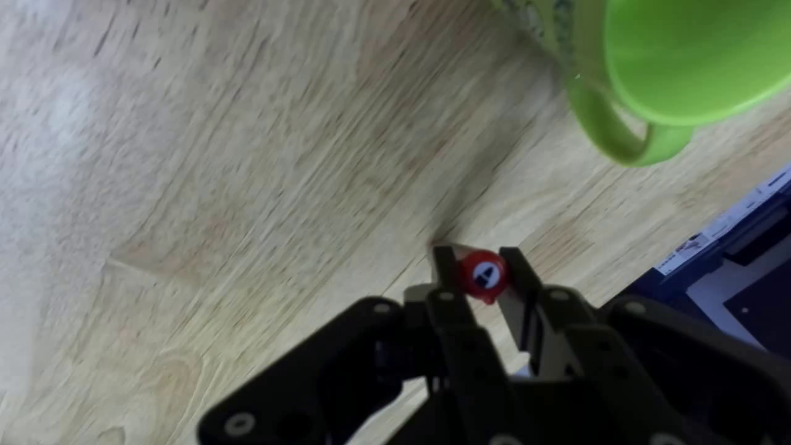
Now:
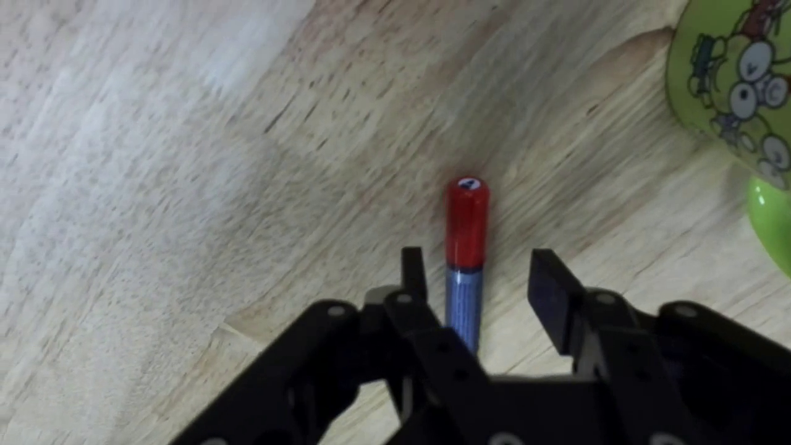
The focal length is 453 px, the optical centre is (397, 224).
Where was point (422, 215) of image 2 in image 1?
[276, 128]
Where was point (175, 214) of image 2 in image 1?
[25, 150]
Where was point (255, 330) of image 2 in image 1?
[144, 262]
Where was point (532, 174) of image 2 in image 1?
[372, 77]
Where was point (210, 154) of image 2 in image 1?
[43, 84]
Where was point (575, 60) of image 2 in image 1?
out of view
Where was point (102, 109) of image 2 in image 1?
out of view
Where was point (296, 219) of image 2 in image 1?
[152, 143]
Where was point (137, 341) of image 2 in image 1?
[27, 286]
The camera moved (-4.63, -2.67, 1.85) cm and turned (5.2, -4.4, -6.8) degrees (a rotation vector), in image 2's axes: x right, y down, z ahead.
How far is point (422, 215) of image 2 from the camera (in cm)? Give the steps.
In image 1: (276, 128)
Lens distortion: small
Corrected for the turn = (276, 128) rotated by (-5.2, 4.4, 6.8) degrees = (323, 160)
Shift in x = 323 - 422 = -99 px
Pixels from centre = 323 - 397 = -74 px
Depth = (focal length × move right - pixels from centre × move ahead) / shift = (453 × (-4.63) - (-74) × 1.85) / (-99) = (-2097.39 - (-136.9)) / (-99) = -1960.49 / (-99) = 19.8 cm
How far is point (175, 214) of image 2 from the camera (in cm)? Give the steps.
In image 1: (25, 150)
Lens distortion: small
Corrected for the turn = (25, 150) rotated by (-5.2, 4.4, 6.8) degrees = (92, 156)
Shift in x = 92 - 175 = -83 px
Pixels from centre = 92 - 397 = -305 px
Depth = (focal length × move right - pixels from centre × move ahead) / shift = (453 × (-4.63) - (-305) × 1.85) / (-83) = (-2097.39 - (-564.25)) / (-83) = -1533.14 / (-83) = 18.5 cm
